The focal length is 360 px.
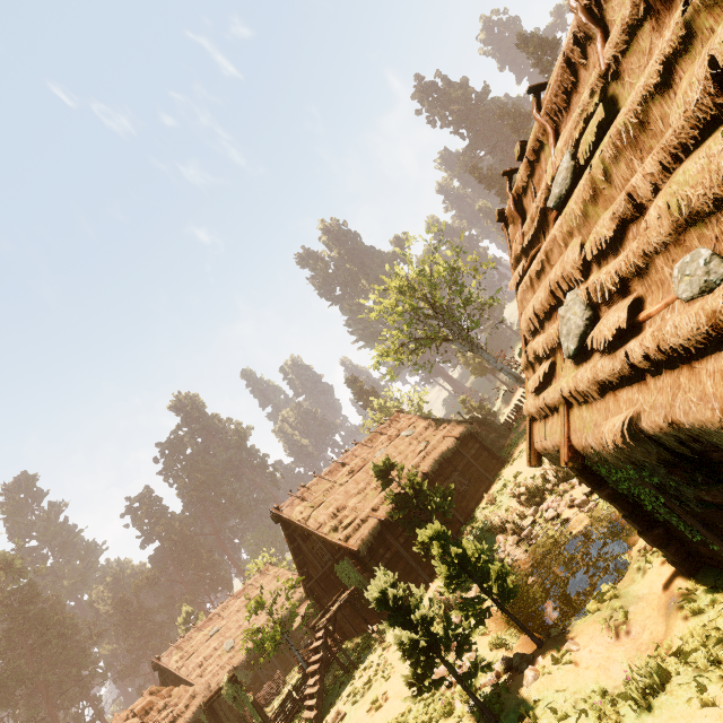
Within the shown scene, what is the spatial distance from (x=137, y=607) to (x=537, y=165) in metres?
80.3

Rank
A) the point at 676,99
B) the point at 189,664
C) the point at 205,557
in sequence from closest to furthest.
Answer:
1. the point at 676,99
2. the point at 189,664
3. the point at 205,557

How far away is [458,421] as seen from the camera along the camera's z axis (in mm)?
25234

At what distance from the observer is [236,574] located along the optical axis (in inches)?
2923

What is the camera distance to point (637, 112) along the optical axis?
4027 mm

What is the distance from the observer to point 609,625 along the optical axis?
759cm

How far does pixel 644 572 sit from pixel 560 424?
488 cm

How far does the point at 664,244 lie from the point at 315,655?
19019mm

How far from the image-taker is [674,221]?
3514 millimetres

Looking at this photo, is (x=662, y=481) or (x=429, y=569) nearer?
(x=662, y=481)

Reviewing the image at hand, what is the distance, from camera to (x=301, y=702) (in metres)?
17.8

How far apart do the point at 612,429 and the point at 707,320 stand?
79.6 inches

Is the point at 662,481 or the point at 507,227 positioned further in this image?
the point at 507,227

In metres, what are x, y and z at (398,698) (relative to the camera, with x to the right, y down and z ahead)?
(1.17, 10.78, 11.55)

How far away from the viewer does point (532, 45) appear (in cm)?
4538

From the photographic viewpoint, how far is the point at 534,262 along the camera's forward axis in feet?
24.0

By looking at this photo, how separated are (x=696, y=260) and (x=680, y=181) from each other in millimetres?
772

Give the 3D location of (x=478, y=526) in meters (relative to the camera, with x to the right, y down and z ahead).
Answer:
(6.07, 8.59, 18.77)

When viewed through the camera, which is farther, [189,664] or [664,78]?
[189,664]

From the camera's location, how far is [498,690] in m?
8.38

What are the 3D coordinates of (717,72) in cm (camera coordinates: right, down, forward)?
(306, -248, 311)

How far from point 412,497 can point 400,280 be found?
17582mm

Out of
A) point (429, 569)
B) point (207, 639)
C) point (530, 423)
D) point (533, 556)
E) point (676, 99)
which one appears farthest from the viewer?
point (207, 639)
